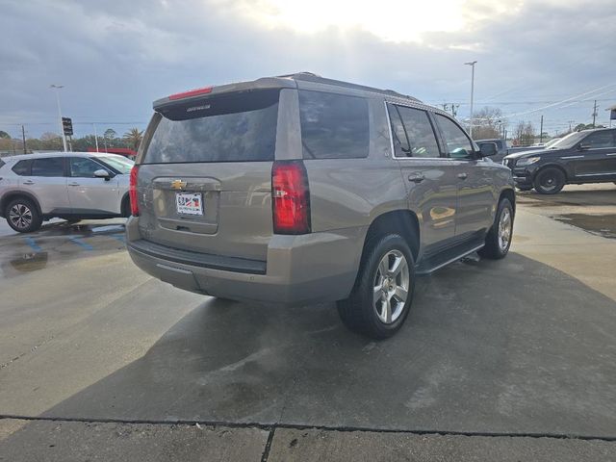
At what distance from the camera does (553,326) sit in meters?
3.53

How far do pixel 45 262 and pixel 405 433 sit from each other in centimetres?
601

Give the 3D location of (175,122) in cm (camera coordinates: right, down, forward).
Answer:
(-105, -86, 339)

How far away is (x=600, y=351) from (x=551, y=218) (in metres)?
6.53

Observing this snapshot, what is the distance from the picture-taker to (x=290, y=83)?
110 inches

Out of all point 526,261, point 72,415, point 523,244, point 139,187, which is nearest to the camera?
point 72,415

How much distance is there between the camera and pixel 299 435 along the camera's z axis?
229 cm

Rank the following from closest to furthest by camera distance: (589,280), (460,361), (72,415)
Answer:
(72,415) → (460,361) → (589,280)

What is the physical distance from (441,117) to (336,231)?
2.44m

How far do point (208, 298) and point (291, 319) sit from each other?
42.3 inches

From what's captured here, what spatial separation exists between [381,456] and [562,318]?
2.45m

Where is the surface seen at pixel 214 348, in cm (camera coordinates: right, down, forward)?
(-73, 92, 331)

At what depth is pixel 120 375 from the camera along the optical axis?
2955 millimetres

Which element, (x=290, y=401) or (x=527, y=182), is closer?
(x=290, y=401)

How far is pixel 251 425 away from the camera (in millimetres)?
2371

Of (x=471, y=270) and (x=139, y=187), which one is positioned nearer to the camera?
(x=139, y=187)

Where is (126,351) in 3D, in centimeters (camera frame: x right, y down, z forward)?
(-141, 94, 332)

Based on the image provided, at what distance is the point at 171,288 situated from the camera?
15.9 ft

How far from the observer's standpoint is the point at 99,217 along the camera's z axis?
907 centimetres

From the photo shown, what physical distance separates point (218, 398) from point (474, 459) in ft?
4.82

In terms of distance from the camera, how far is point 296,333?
3533 millimetres

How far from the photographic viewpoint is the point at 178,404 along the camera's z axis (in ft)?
8.49

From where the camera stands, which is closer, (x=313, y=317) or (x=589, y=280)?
(x=313, y=317)
